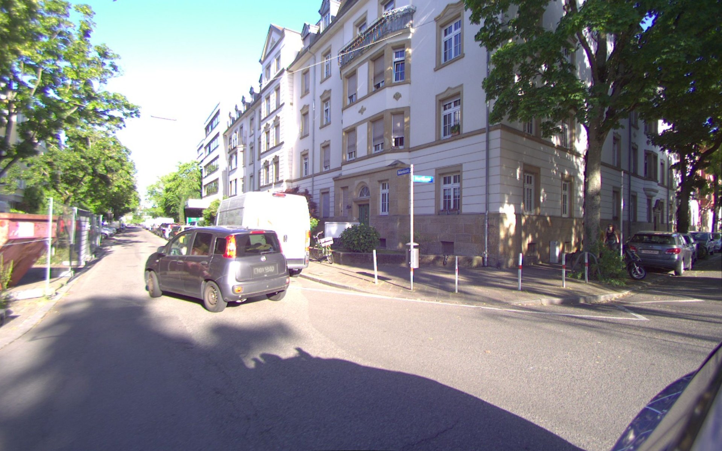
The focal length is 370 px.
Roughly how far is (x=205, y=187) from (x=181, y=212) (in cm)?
742

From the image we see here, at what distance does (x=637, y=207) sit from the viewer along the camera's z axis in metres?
25.6

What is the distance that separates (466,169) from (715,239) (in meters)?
20.5

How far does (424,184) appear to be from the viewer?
56.0 ft

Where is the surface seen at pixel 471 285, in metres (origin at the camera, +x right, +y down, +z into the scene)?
(3.06, 1.64, 9.93)

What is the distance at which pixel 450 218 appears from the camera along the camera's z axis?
15.6 metres

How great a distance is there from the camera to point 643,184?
2612 cm

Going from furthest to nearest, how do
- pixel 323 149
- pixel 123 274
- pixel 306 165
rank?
pixel 306 165 → pixel 323 149 → pixel 123 274

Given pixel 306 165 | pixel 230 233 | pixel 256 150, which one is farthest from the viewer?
pixel 256 150

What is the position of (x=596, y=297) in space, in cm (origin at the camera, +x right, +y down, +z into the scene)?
(568, 172, 880)

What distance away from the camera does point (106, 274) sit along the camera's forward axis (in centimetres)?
1153

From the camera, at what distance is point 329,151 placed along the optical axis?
2539 cm

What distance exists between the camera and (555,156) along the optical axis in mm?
16610

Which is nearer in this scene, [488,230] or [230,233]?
[230,233]

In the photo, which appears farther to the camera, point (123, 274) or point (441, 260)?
point (441, 260)

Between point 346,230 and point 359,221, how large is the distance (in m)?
2.90

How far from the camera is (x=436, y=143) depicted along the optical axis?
16.4 metres

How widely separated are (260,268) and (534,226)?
1216 centimetres

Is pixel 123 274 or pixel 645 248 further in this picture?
pixel 645 248

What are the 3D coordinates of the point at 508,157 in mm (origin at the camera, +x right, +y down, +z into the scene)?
(5668, -2291, 13881)

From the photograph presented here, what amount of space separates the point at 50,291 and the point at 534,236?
50.9ft

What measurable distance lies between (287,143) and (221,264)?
25.8 m

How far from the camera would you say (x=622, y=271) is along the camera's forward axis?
36.4 feet
